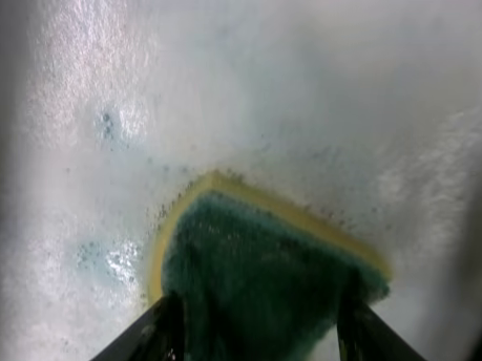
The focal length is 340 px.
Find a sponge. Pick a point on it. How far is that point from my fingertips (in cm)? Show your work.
Where the fingertips would meet: pixel (258, 310), depth: about 9.5 cm
Sponge: pixel (259, 268), depth: about 9.8 cm
Ahead = object depth - fingertip depth = 9.8 - 9.5 = 0.3 cm
Right of the fingertips: about 0.0 cm
Down from the fingertips: about -1.1 cm
Distance = sqrt(ahead^2 + right^2 + down^2) = sqrt(0.3^2 + 0.0^2 + (-1.1)^2) = 1.1 cm
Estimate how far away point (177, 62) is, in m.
0.09
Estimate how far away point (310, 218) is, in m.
0.10
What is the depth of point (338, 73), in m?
0.09
